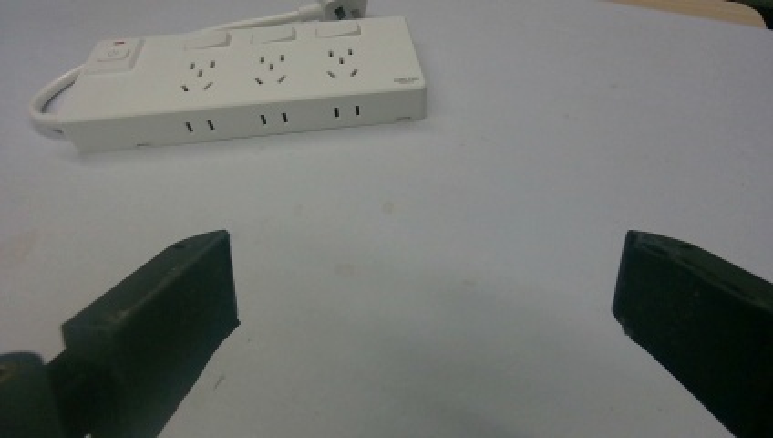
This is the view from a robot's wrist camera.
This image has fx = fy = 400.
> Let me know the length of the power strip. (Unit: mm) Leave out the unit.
211
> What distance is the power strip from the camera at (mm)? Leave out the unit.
240
